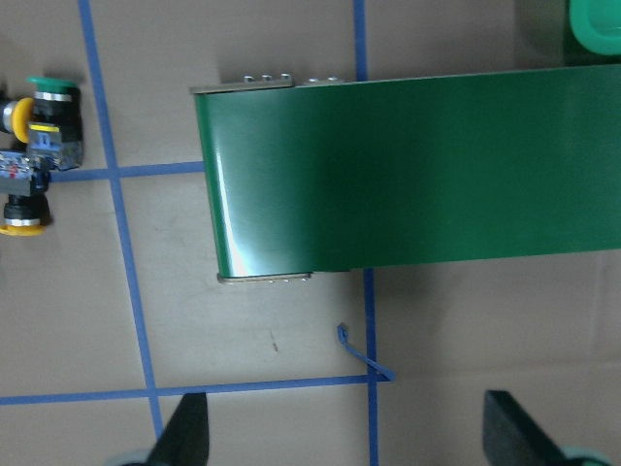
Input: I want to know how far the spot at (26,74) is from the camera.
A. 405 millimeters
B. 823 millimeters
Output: A.
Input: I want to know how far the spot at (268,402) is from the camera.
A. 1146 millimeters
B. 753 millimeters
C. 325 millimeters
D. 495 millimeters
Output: D.
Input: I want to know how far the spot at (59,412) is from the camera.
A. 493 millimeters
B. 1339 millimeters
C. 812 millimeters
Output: A.
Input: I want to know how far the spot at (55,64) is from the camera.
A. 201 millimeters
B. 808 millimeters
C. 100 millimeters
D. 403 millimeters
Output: D.
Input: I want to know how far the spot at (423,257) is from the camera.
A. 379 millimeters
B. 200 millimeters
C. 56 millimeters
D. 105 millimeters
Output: A.
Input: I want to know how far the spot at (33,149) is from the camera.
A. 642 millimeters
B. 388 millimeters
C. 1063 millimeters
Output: B.
